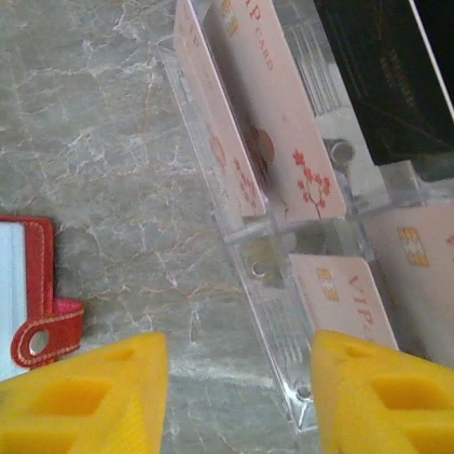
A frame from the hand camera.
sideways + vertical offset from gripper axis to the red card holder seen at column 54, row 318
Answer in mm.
82 millimeters left, 60 millimeters down
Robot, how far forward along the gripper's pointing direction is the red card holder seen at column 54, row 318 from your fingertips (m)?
approximately 0.075 meters
